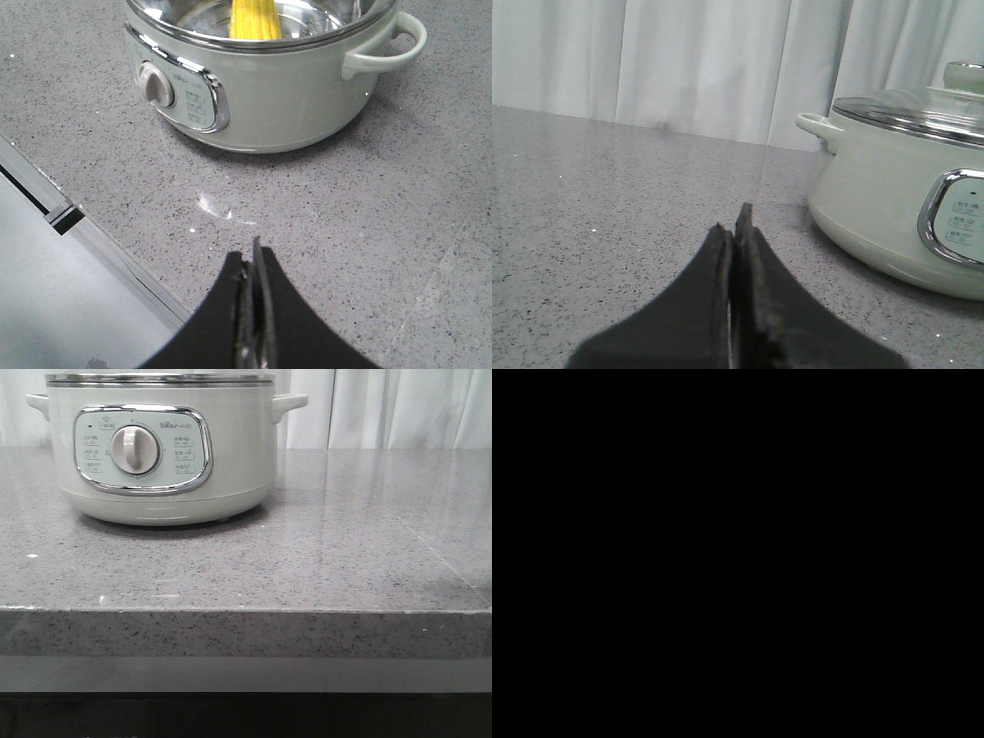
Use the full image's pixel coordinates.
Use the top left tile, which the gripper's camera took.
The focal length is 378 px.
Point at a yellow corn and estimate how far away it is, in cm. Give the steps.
Position in the image: (254, 19)
Edges: (230, 20), (279, 20)
Apparent size = 279 - 230 = 49 px
Actual size ~ 4.7 cm
Distance = focal length * actual size / apparent size = 378 * 4.7 / 49 = 36.3 cm
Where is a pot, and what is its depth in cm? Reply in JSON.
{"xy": [269, 100], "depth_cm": 29.4}
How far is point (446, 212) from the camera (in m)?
0.338
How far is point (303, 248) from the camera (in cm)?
32.2
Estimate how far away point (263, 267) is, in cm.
9.9
